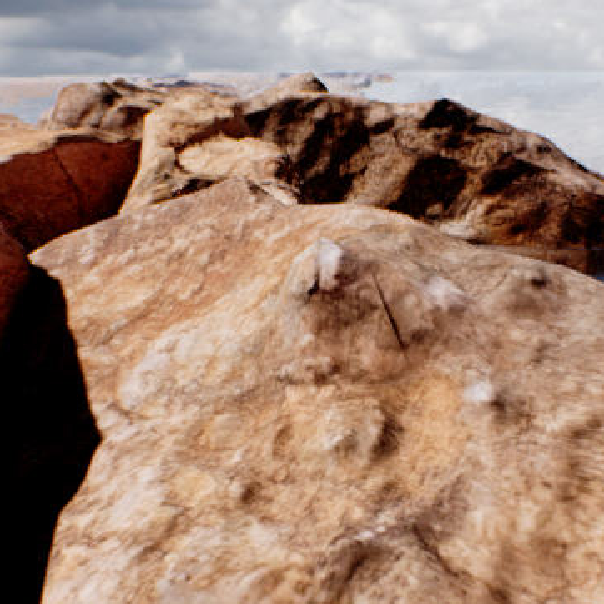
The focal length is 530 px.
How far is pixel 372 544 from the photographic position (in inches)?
339

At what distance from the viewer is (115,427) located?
14.5m

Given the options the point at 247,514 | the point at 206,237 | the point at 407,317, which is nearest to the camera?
the point at 247,514

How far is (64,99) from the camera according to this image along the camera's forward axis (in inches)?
2027

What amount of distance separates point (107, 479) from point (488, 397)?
29.4 ft

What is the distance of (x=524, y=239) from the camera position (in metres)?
40.5

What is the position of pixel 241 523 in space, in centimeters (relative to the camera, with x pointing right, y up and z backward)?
(-119, -434, -1011)

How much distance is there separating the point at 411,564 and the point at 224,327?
949cm

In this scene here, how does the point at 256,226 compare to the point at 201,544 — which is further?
the point at 256,226

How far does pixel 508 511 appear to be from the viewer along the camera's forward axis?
9137mm

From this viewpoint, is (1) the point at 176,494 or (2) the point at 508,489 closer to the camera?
(2) the point at 508,489

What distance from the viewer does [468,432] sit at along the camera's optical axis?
10.6m

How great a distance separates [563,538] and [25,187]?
100.0ft

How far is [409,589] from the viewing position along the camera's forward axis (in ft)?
25.3

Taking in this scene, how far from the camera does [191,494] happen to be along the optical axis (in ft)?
36.7

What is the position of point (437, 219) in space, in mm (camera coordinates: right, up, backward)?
(10935, 6389, -43041)

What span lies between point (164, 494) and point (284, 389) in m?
3.65

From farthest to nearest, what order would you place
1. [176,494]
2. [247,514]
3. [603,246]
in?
1. [603,246]
2. [176,494]
3. [247,514]

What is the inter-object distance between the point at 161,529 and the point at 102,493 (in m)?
2.55

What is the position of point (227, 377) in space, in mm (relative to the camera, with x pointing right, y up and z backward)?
(-1929, -2065, -14281)

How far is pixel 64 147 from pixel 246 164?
32.0 feet

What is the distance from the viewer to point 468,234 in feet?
137

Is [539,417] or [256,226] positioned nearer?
[539,417]
